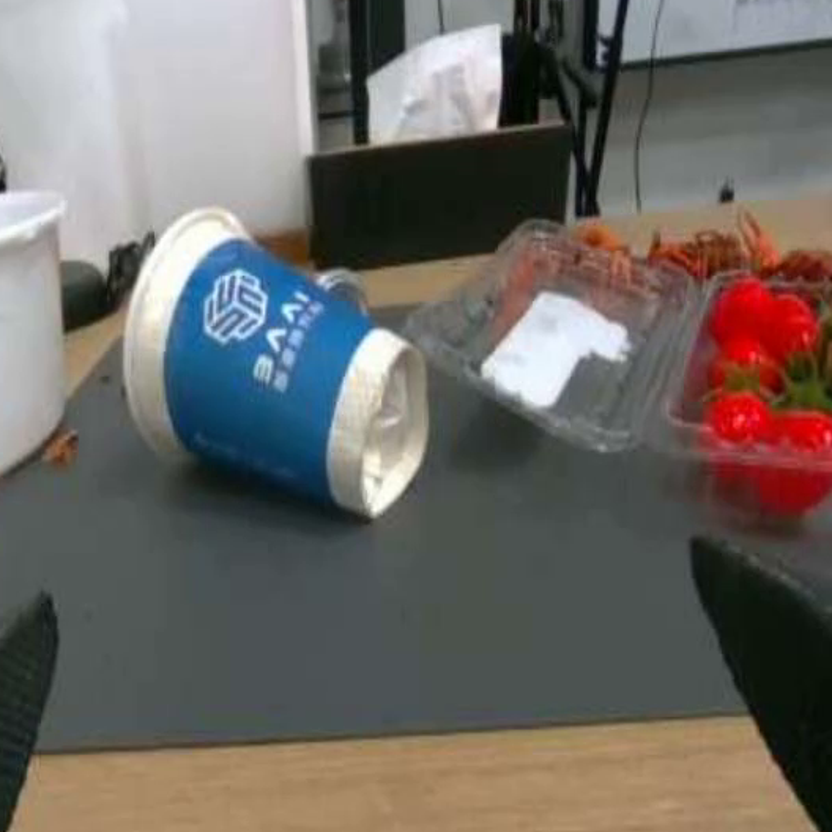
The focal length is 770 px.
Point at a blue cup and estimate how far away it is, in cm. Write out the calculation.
Pixel: (276, 372)
Opposite edges: (133, 295), (418, 471)
Size in pixels = √((418 - 133)² + (471 - 295)²) = 335 px
Physical size ≈ 13.6 cm
Depth = focal length × physical size / size in pixels = 770 × 13.6 / 335 = 31.3 cm
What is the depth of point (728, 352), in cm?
35.0
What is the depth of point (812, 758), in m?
0.093
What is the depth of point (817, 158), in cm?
265.6
